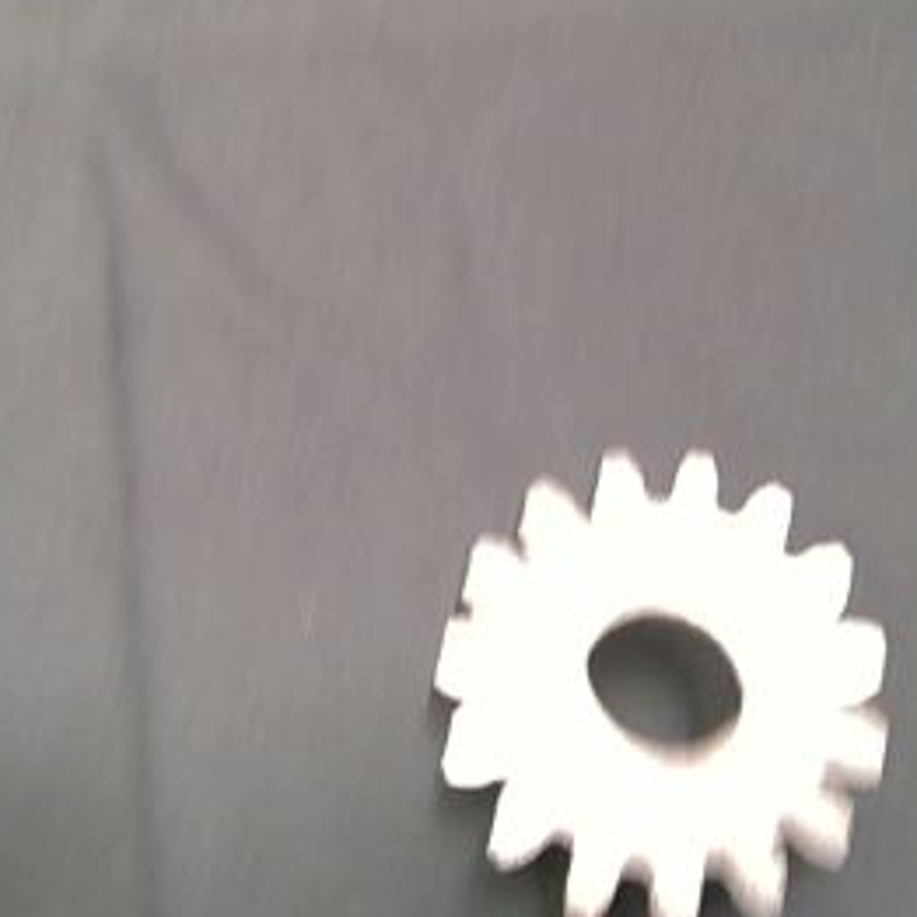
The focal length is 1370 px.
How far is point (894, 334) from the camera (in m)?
0.176
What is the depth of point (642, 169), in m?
0.182
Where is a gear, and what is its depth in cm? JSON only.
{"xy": [666, 813], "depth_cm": 13.9}
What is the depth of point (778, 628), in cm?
14.7
